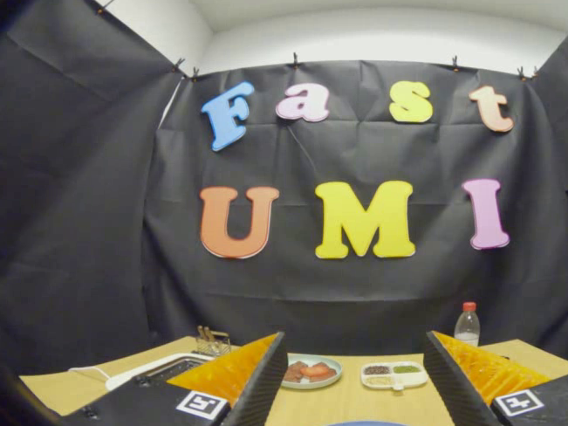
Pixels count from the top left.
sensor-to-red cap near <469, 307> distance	20.4 in
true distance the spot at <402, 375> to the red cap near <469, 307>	10.3 in
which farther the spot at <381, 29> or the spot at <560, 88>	the spot at <381, 29>
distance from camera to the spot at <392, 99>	42.3 in
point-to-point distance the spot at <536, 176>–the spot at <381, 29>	50.6 in
